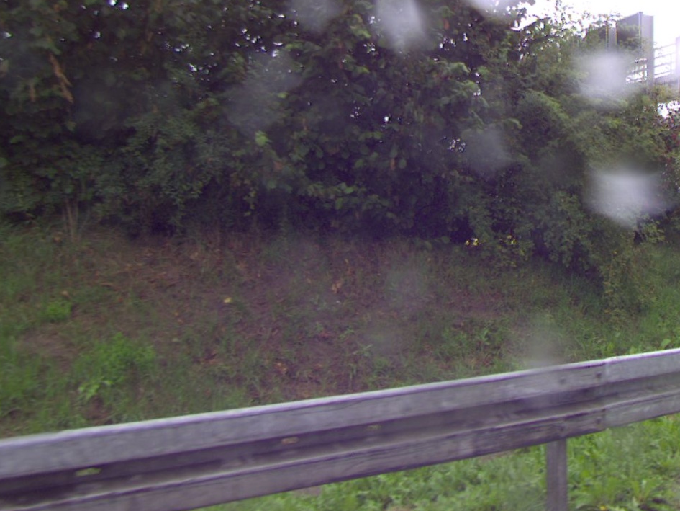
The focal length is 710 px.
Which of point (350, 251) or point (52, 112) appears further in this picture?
point (350, 251)

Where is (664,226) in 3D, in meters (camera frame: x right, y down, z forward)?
(4.33, -0.36, 9.03)

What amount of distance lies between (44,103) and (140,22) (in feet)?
3.56

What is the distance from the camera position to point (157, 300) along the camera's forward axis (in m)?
6.13

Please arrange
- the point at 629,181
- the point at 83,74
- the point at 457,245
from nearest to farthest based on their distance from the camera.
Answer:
the point at 83,74
the point at 457,245
the point at 629,181

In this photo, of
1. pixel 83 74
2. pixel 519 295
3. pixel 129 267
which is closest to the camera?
pixel 129 267

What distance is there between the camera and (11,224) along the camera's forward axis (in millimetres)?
6350

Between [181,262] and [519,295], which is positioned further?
[519,295]

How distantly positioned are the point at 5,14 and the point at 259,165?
2402 mm

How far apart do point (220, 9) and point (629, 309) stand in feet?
16.6

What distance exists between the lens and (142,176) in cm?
628

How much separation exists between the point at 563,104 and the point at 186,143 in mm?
3888

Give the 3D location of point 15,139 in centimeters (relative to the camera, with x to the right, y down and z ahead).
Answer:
(-272, -96, 632)

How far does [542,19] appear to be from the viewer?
720 centimetres

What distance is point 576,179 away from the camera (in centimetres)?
731

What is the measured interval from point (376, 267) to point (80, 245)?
8.81ft

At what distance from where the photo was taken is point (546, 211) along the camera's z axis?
7516mm

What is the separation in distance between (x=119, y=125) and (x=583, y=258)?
16.1 feet

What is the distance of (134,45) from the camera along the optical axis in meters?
6.02

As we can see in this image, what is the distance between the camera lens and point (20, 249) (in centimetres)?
608

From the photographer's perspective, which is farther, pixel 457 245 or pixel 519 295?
pixel 457 245

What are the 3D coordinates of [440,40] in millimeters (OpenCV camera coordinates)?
(1077, -2208, 7371)

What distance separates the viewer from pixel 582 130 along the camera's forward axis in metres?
7.01
